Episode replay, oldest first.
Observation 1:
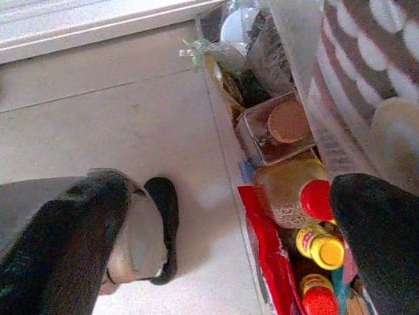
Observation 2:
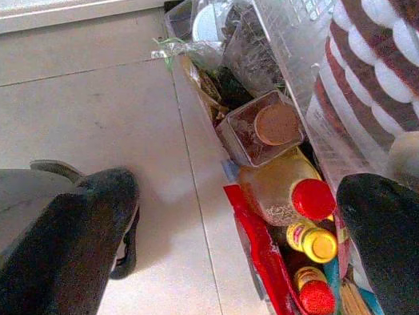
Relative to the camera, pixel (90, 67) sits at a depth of 57.9 cm.
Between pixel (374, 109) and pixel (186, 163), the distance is 52.5 cm.
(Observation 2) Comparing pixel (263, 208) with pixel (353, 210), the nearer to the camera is pixel (353, 210).
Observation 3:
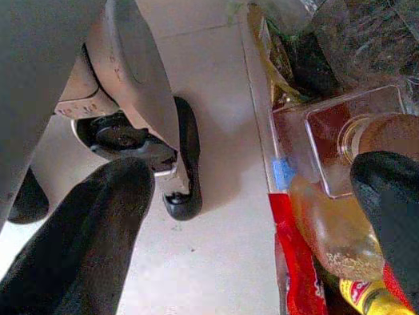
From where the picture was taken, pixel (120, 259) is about 7.7 cm away.
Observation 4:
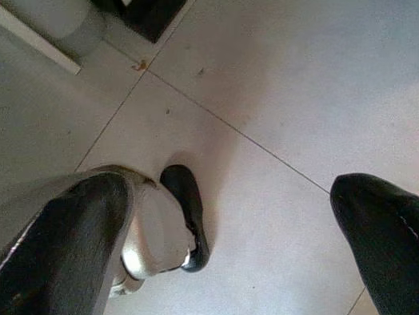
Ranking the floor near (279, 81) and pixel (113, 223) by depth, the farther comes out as the floor near (279, 81).
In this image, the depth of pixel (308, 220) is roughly 58.3 cm.
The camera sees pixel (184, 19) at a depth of 58.2 cm.
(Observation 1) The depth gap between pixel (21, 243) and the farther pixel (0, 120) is 55.3 cm.
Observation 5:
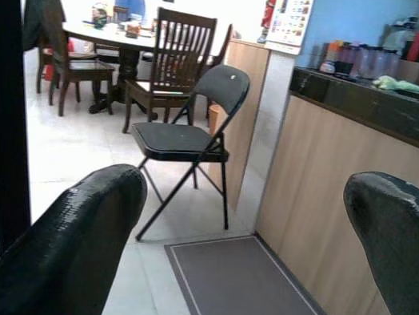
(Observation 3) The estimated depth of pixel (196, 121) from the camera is 56.5 cm.
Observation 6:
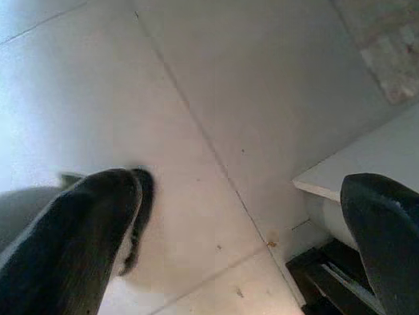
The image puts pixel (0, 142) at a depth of 55.7 cm.
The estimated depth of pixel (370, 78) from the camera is 56.8 cm.
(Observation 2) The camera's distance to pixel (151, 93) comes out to 60.5 cm.
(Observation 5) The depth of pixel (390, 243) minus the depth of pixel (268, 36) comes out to -134.7 cm.
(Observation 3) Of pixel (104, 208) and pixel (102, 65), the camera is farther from pixel (102, 65).
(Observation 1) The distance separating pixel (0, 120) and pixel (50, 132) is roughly 9.3 cm.
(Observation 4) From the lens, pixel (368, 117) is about 57.9 cm away.
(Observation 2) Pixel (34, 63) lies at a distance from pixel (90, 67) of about 9.4 cm.
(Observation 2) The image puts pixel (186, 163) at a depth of 62.2 cm.
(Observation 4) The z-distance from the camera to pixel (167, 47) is 58.4 cm.
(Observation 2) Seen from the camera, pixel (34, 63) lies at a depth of 56.6 cm.
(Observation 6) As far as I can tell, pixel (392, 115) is 57.1 cm from the camera.
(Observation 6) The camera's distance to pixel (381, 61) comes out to 56.6 cm.
